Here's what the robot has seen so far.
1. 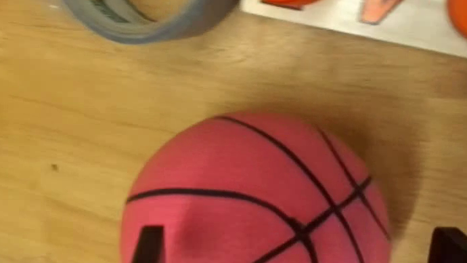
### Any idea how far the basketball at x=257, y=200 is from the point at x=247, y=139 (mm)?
The Euclidean distance from the basketball at x=257, y=200 to the point at x=247, y=139 measures 28 millimetres.

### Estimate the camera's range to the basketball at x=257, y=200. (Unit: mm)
The range from the camera to the basketball at x=257, y=200 is 178 millimetres.

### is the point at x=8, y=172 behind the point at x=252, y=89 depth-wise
Yes

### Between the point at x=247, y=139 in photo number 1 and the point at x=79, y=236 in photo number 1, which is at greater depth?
Ranking the point at x=247, y=139 in photo number 1 and the point at x=79, y=236 in photo number 1 by depth, the farther comes out as the point at x=79, y=236 in photo number 1.

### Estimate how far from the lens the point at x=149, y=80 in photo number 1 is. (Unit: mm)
The depth of the point at x=149, y=80 in photo number 1 is 289 millimetres.

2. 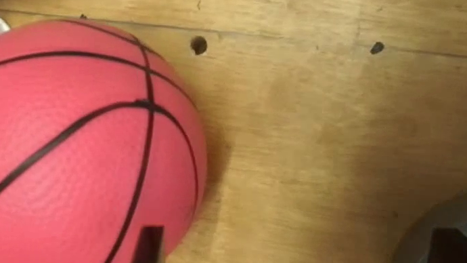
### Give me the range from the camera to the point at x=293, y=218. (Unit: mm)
The point at x=293, y=218 sits 258 millimetres from the camera.

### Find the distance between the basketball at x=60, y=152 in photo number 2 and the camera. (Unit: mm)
The basketball at x=60, y=152 in photo number 2 sits 175 millimetres from the camera.

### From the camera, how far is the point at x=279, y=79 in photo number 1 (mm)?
The distance between the lens and the point at x=279, y=79 in photo number 1 is 265 millimetres.

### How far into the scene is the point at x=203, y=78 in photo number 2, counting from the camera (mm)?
In camera coordinates, the point at x=203, y=78 in photo number 2 has a depth of 267 millimetres.

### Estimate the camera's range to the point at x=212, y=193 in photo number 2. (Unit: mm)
The point at x=212, y=193 in photo number 2 is at a depth of 266 millimetres.

